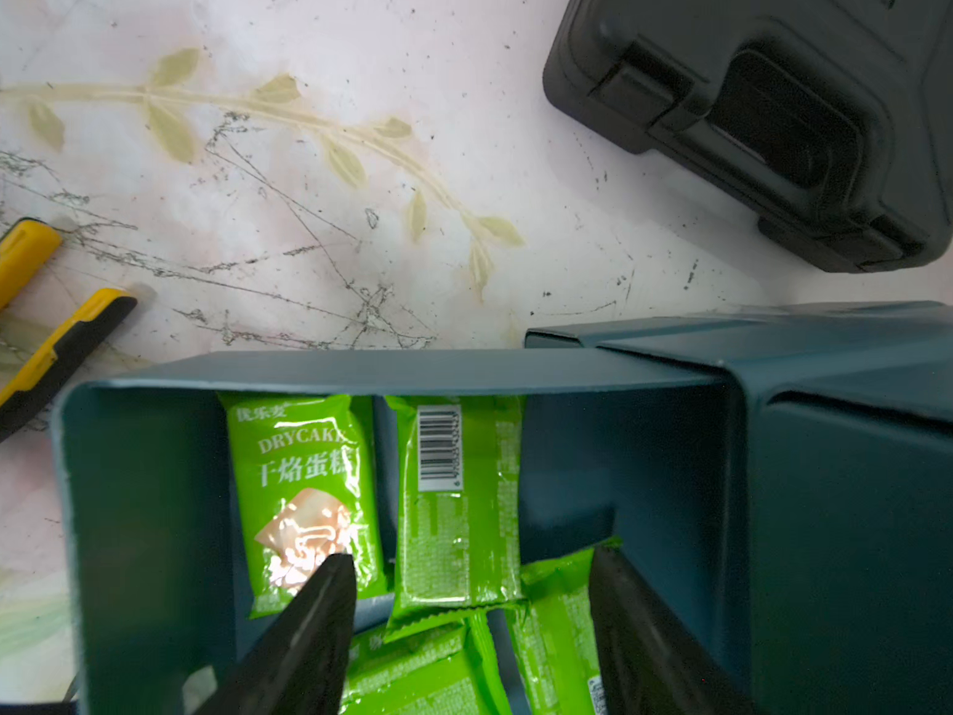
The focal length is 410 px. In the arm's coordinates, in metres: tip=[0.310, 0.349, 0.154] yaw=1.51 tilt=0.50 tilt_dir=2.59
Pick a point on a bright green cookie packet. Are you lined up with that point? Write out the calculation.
Bright green cookie packet: at (427, 672)
Going straight down, the gripper lands at: (439, 502)
Error right in the image: about -0.003 m
Error up in the image: about -0.057 m
Image right, in the arm's axes = (cos(yaw), sin(yaw)) = (cos(1.51), sin(1.51)) = (0.061, 0.998)
Image up, in the arm's axes = (-sin(yaw), cos(yaw)) = (-0.998, 0.061)
Move = error right * image right + error up * image up = -0.003 * (0.061, 0.998) + (-0.057) * (-0.998, 0.061) = (0.057, -0.006) m
New position = tip + move = (0.310, 0.349) + (0.057, -0.006) = (0.367, 0.343) m
Distance to move = sqrt(0.057^2 + (-0.006)^2) = 0.057 m
Lined up (within 0.02 m)? 0.057 >= 0.02, so no
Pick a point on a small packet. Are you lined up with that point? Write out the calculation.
Small packet: at (550, 624)
Going straight down, the gripper lands at: (439, 502)
Error right in the image: about 0.041 m
Error up in the image: about -0.045 m
Image right, in the arm's axes = (cos(yaw), sin(yaw)) = (cos(1.51), sin(1.51)) = (0.061, 0.998)
Image up, in the arm's axes = (-sin(yaw), cos(yaw)) = (-0.998, 0.061)
Move = error right * image right + error up * image up = 0.041 * (0.061, 0.998) + (-0.045) * (-0.998, 0.061) = (0.047, 0.038) m
New position = tip + move = (0.310, 0.349) + (0.047, 0.038) = (0.357, 0.387) m
Distance to move = sqrt(0.047^2 + 0.038^2) = 0.060 m
Lined up (within 0.02 m)? 0.060 >= 0.02, so no
